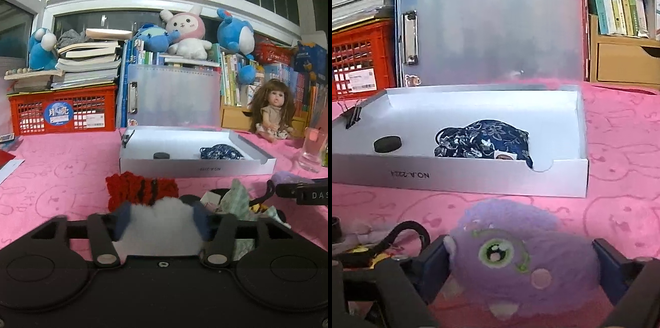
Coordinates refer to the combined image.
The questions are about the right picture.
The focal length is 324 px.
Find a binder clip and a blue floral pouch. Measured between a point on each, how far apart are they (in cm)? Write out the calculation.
Binder clip: pixel (353, 117), depth ≈ 38.2 cm
Blue floral pouch: pixel (482, 145), depth ≈ 28.3 cm
Difference in the image plane ≈ 19.4 cm
Depth difference = 38.2 − 28.3 = 9.9 cm
Straight-line distance = √(difference in the image plane² + depth difference²) = √(19.4² + 9.9²) = 21.8 cm
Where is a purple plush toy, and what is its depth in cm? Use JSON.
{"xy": [517, 236], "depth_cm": 12.5}
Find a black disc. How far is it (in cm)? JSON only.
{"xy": [387, 144], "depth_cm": 34.9}
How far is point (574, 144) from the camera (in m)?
0.34
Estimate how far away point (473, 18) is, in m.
0.52
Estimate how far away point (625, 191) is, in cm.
26.5
